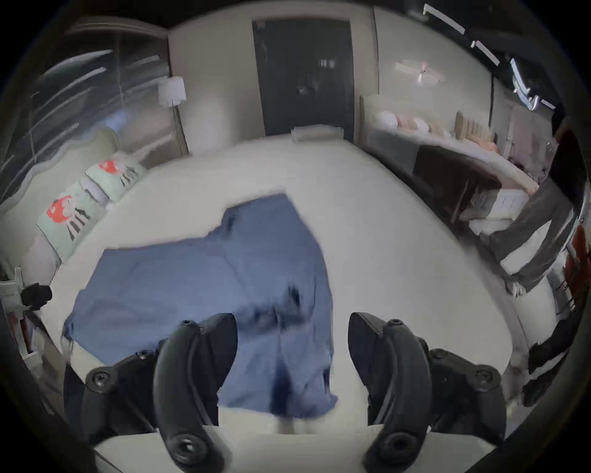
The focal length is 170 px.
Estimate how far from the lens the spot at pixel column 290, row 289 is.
About 24.8cm
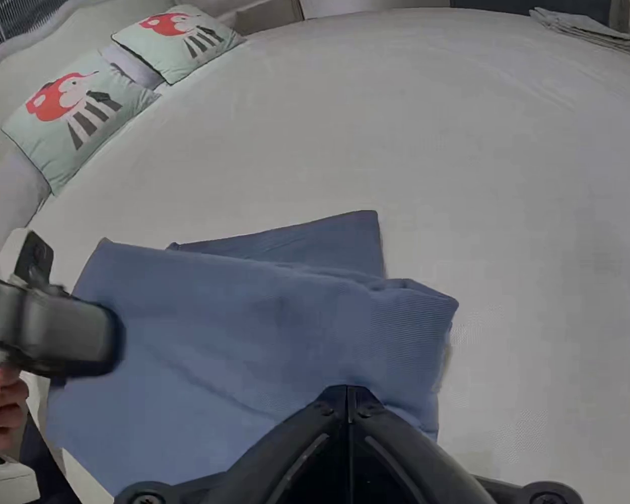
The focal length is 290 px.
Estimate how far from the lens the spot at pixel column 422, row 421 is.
About 10.0cm
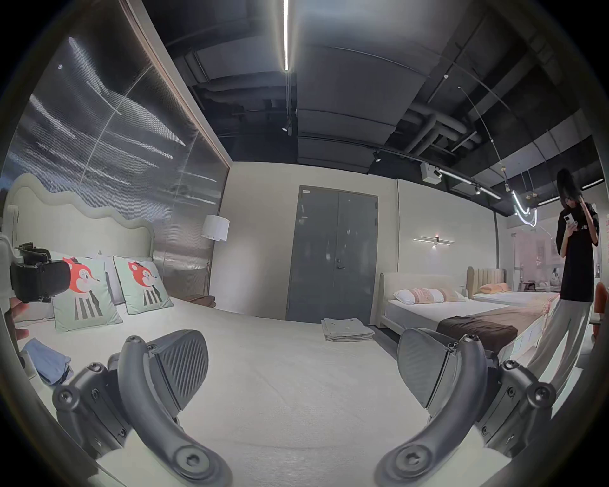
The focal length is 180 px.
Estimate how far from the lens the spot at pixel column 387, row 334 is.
About 234.9cm
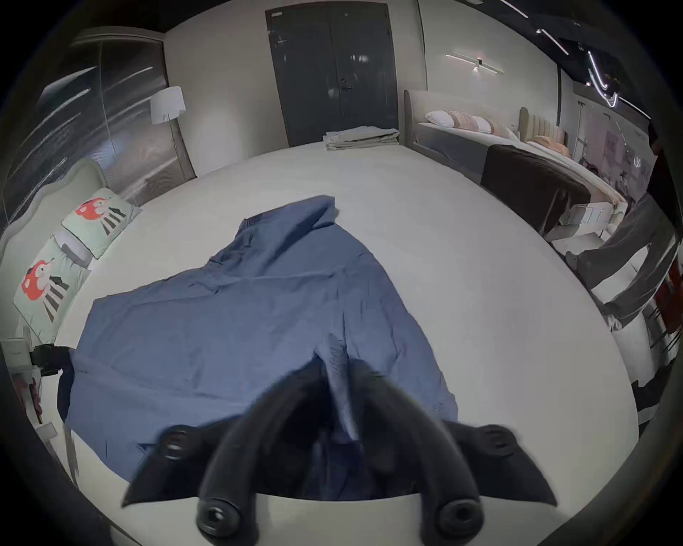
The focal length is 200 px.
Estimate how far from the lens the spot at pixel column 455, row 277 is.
About 20.5cm
